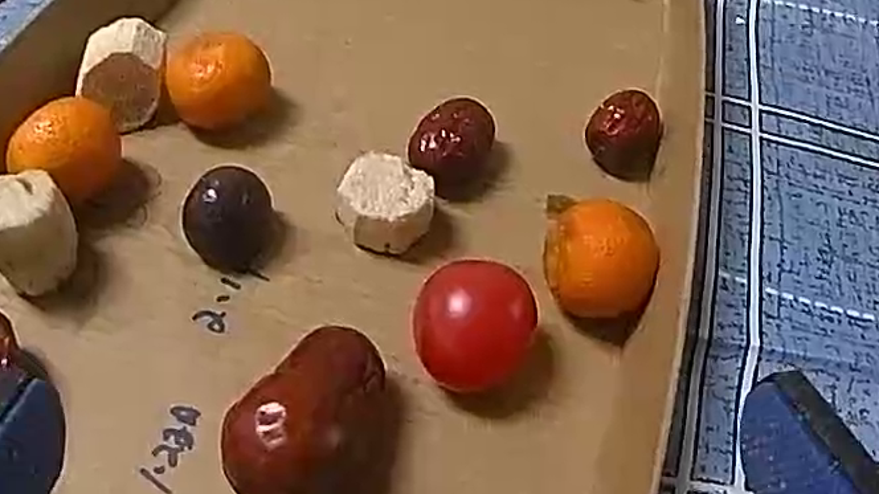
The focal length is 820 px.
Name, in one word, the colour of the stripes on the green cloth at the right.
Blue cloth, white
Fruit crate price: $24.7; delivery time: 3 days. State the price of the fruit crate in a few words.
It costs $24.7.
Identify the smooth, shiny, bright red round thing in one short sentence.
It looks like a small tomato.
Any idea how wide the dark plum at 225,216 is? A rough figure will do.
approximately 0.03 meters
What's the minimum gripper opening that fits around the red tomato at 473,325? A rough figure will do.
approximately 0.03 meters
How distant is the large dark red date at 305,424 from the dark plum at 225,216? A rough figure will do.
approximately 0.07 meters
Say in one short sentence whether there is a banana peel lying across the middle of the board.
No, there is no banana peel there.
